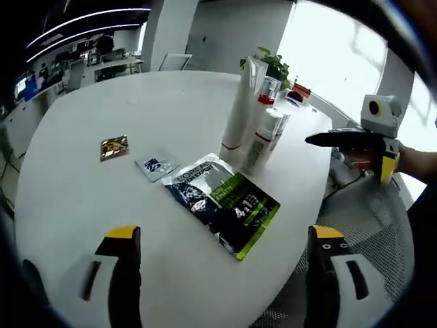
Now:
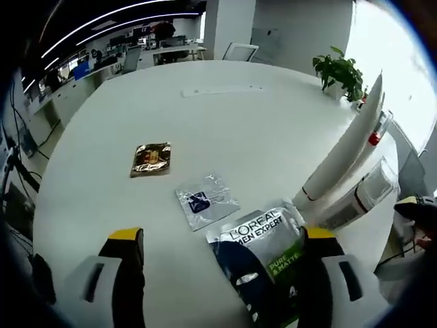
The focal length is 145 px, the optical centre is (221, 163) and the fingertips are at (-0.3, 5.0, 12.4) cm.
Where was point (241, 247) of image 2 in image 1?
[187, 185]
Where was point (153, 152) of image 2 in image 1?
[114, 142]
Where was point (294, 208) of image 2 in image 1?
[221, 159]
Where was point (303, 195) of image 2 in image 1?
[224, 148]
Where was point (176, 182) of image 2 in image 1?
[135, 157]
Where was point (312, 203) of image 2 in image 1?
[234, 152]
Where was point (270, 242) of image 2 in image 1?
[208, 179]
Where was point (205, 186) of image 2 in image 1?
[155, 154]
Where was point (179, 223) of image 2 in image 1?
[141, 180]
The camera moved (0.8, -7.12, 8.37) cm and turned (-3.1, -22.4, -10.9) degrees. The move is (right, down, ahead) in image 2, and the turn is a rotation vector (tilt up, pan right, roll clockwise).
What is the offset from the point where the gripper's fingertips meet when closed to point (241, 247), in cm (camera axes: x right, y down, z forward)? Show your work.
In image 1: (187, 185)
Lens distortion: too large to triangulate
Estimated depth ≈ 13.6 cm
Right of the camera ≈ 2.1 cm
Down from the camera ≈ 9.0 cm
From the fingertips = (right, down, depth) − fingertips = (2.1, 9.0, 13.6) − (-0.3, 5.0, 12.4) = (2.4, 4.0, 1.2) cm
Between the fingers? no
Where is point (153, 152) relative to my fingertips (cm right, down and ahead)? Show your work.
In image 1: (114, 142)
Lens distortion: too large to triangulate
Estimated depth ≈ 21.9 cm
Right of the camera ≈ -11.3 cm
Down from the camera ≈ -1.9 cm
From the fingertips = (right, down, depth) − fingertips = (-11.3, -1.9, 21.9) − (-0.3, 5.0, 12.4) = (-11.0, -6.9, 9.5) cm
Between the fingers? no
